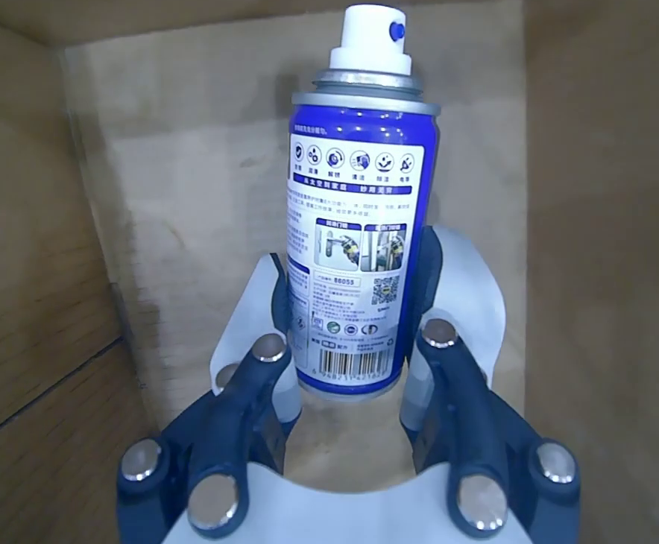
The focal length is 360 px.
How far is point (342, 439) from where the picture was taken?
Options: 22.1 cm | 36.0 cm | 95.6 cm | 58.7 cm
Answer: 22.1 cm
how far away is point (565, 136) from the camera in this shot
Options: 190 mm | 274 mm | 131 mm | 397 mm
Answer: 131 mm
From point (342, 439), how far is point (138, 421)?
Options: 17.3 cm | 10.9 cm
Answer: 10.9 cm
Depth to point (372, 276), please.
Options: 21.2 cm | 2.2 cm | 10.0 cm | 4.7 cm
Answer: 10.0 cm
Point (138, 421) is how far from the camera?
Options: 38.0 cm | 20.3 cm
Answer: 20.3 cm
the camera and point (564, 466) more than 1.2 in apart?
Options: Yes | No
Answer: Yes
